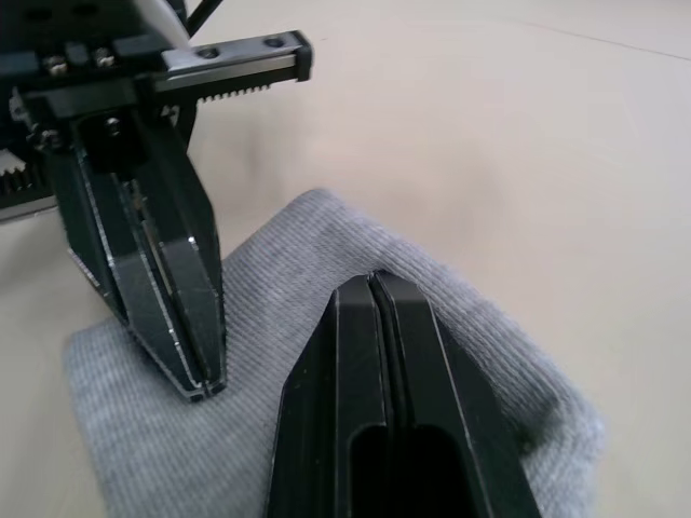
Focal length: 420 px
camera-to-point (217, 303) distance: 9.6 cm.
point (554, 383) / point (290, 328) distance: 5.8 cm.
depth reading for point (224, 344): 9.4 cm.
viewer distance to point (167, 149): 11.9 cm.
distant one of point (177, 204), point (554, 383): Point (177, 204).
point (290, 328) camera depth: 10.3 cm.
